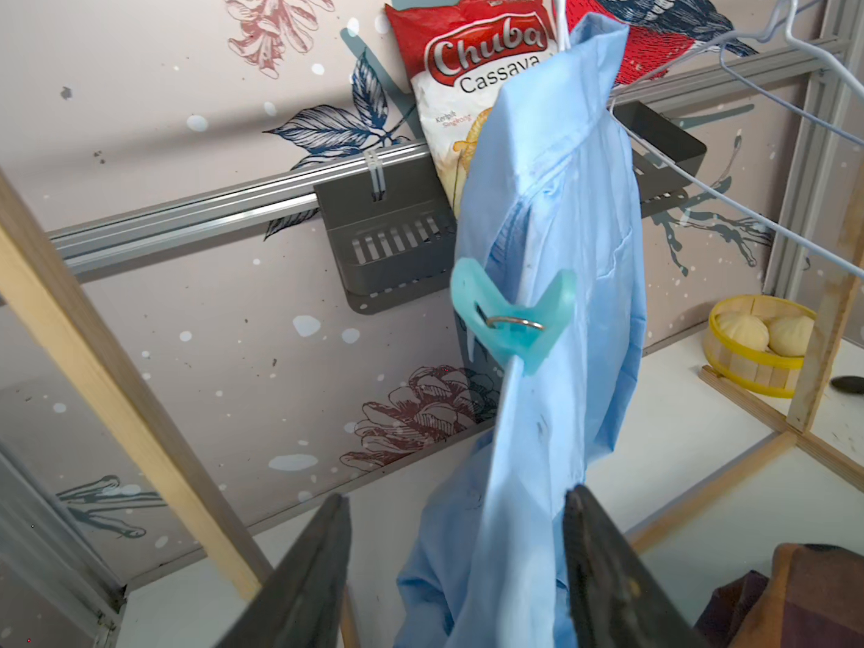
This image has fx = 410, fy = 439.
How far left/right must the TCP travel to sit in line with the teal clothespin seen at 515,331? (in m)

Right by 0.019 m.

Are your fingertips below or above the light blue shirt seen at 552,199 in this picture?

Below.

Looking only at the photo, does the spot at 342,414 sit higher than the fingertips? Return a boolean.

True.

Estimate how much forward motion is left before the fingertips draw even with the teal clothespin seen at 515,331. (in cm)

Approximately 3.6 cm.

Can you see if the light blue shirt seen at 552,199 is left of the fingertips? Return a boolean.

False

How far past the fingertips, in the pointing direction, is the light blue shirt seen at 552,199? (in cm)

Approximately 8.2 cm.

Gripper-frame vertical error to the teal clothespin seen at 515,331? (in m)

Up by 0.021 m.

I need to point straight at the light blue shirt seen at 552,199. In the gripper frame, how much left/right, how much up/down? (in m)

Right by 0.037 m; up by 0.043 m.

